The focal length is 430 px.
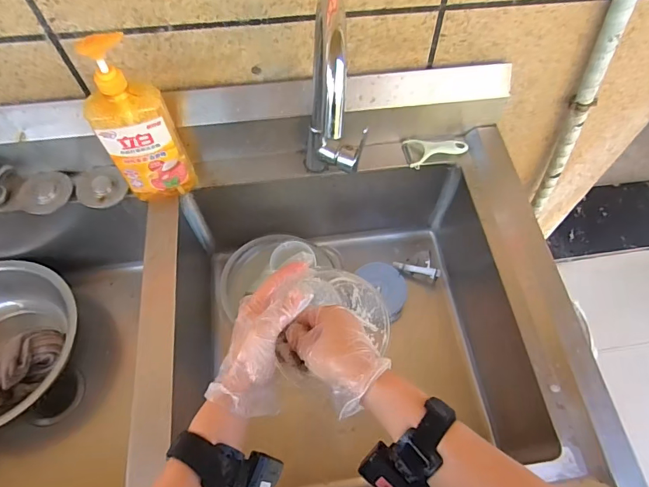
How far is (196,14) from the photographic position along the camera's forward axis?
617 mm

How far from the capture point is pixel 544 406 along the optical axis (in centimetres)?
57.6

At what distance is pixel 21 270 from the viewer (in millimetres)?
837

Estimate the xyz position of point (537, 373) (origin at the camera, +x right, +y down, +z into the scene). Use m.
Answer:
(0.303, 0.185, 0.592)

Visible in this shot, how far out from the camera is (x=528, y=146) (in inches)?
37.07

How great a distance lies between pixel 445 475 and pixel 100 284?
83.5 cm

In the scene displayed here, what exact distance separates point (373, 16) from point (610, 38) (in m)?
0.39

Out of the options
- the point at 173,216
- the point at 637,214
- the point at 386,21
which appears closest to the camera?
the point at 386,21

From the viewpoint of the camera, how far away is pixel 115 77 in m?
0.59

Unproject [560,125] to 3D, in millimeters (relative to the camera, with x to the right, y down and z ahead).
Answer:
(492, -243, 879)

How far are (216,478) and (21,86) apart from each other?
65.2 cm

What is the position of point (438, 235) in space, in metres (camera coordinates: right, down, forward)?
(0.254, -0.016, 0.944)

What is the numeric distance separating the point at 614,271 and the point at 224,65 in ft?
4.83

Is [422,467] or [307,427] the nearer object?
[422,467]

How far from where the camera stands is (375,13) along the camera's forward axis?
0.65 m

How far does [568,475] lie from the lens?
52.6cm

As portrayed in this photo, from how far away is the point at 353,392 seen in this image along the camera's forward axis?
0.37 m

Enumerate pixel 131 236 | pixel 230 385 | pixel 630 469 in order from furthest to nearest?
pixel 131 236
pixel 630 469
pixel 230 385

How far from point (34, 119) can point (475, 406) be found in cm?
89.3

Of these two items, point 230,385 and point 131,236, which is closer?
point 230,385

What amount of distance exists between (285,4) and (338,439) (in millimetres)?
735

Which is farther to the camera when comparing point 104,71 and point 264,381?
point 104,71

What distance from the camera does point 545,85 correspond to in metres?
0.80
